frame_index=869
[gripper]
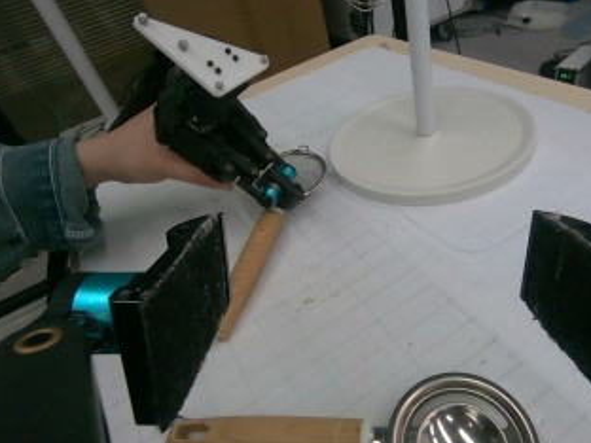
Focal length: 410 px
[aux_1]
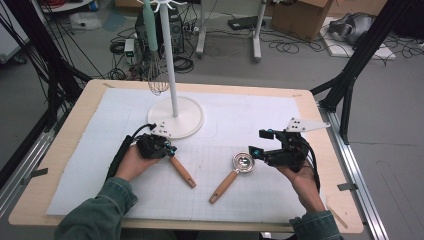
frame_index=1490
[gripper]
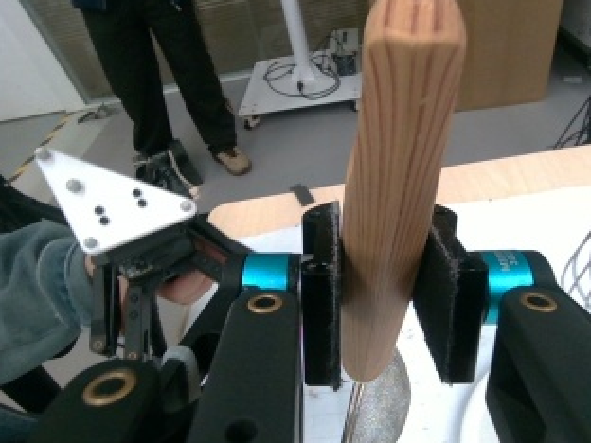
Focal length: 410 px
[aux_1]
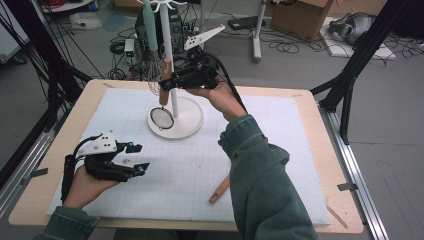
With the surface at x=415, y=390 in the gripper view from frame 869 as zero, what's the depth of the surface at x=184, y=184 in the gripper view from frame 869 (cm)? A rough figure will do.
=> 27 centimeters
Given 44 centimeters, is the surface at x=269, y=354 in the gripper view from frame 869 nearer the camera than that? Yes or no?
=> yes
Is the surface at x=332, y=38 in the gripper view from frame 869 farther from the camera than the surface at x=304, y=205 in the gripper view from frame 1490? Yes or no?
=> yes
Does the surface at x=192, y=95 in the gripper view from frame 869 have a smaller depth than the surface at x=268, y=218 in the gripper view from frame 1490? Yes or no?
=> yes
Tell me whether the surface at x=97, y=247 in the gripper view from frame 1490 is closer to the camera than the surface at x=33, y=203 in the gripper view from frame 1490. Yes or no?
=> yes
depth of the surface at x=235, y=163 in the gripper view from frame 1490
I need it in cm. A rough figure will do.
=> 177 centimeters
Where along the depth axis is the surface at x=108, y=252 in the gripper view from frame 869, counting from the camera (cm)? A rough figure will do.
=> 43 centimeters
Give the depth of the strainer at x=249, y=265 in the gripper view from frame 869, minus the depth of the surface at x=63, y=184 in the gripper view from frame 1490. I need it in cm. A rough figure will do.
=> 10 centimeters
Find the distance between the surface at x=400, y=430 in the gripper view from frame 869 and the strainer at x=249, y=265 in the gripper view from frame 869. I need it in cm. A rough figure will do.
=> 17 centimeters
